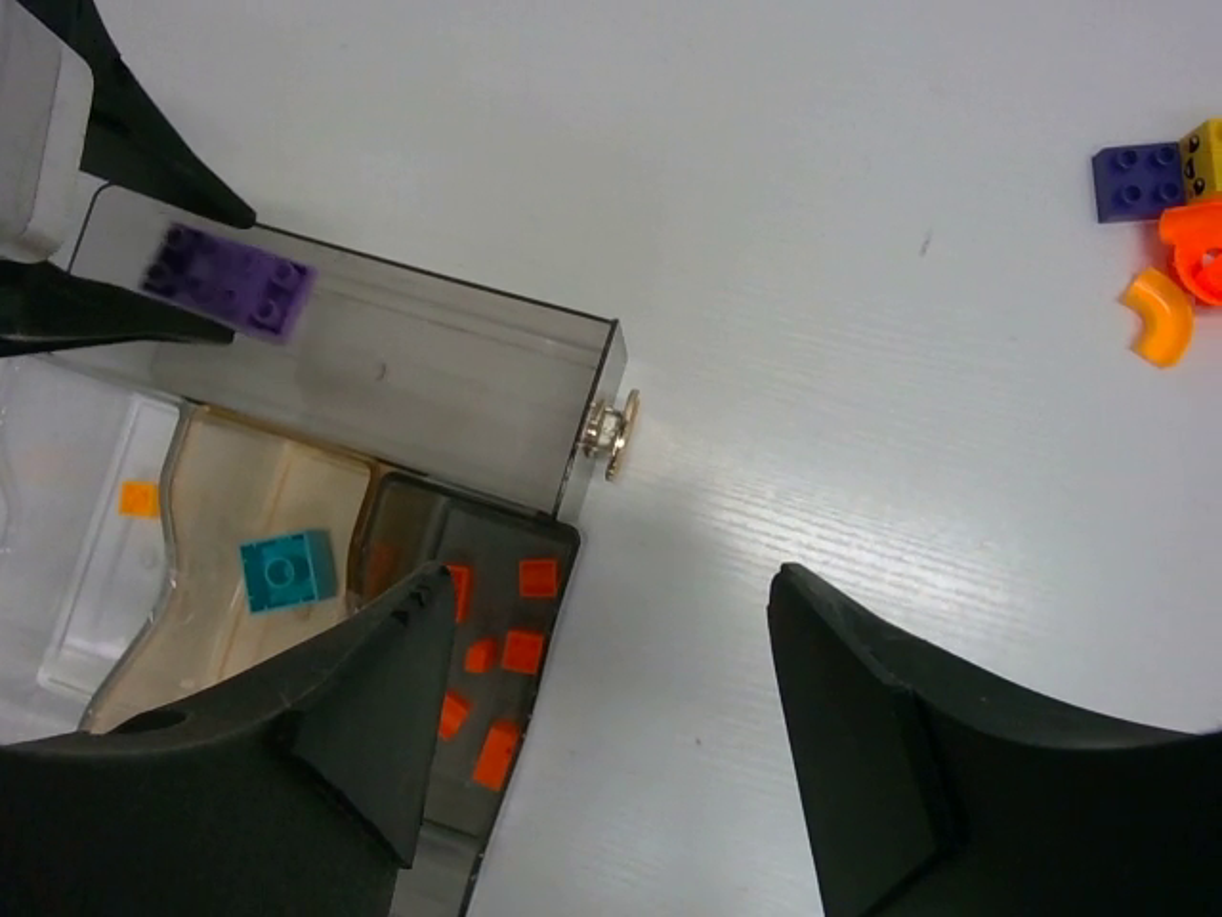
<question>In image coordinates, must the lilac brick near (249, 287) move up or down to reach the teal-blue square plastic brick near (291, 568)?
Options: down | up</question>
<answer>down</answer>
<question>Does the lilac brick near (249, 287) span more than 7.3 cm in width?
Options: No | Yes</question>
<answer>No</answer>
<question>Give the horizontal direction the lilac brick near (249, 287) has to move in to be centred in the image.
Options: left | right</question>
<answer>right</answer>
